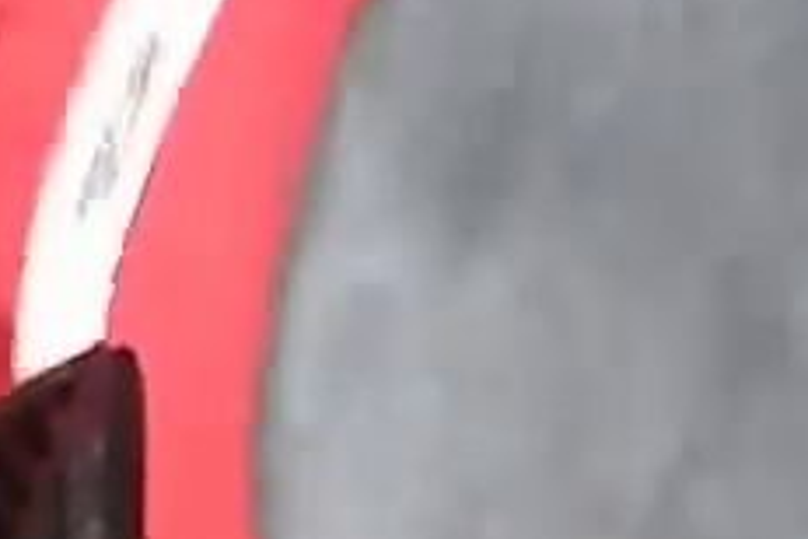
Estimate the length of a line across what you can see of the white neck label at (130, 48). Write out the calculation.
Physical size ~ 1.2 cm
Edges: (96, 35), (190, 73)
Size in the image = sqrt((190 - 96)**2 + (73 - 35)**2) = 101 px
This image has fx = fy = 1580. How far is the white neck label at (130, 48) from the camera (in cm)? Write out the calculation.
Distance = focal length * physical size / size in the image = 1580 * 1.2 / 101 = 18.8 cm
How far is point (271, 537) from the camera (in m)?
0.201
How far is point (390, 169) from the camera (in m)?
0.192
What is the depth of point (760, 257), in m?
0.200
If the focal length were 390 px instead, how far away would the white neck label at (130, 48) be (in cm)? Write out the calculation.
Distance = focal length * physical size / size in the image = 390 * 1.2 / 101 = 4.6 cm
